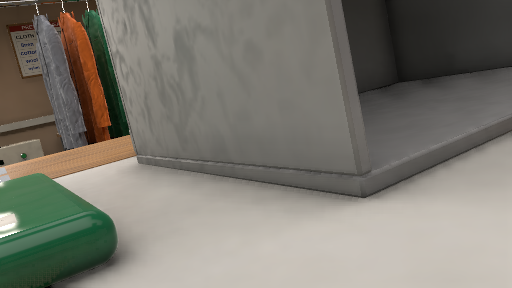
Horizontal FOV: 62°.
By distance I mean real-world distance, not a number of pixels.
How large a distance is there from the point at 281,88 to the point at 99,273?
0.140 m

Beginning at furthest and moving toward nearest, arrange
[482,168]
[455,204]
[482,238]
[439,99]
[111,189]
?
[439,99] > [111,189] > [482,168] > [455,204] > [482,238]

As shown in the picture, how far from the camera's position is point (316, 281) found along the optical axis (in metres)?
0.147

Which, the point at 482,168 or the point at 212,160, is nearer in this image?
the point at 482,168

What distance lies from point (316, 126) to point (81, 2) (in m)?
4.465

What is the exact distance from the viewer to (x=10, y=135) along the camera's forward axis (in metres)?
3.827

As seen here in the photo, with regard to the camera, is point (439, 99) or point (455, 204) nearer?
point (455, 204)

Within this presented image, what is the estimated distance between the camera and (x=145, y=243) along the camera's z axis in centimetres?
22.8

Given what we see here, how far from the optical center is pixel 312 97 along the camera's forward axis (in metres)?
0.234

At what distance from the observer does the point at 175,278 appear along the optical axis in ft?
0.573

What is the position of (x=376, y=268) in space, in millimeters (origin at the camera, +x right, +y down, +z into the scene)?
(41, 43, 147)

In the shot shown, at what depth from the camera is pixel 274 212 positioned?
232 millimetres

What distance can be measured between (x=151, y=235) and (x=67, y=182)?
34.0cm

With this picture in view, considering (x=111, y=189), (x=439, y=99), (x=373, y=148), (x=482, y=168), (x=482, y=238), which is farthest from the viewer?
(x=439, y=99)

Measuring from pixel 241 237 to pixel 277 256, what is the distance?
35mm

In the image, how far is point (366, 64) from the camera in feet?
2.508

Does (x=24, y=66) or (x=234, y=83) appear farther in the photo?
(x=24, y=66)

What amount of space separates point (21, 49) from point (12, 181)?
4020 millimetres

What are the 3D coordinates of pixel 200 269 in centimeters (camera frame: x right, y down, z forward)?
(-2.3, 5.2, 17.8)

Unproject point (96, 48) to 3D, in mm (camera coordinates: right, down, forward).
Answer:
(-809, -484, 2175)

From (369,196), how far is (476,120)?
12.8 cm

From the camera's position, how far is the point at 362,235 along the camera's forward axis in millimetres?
177

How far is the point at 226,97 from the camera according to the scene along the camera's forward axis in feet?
1.032
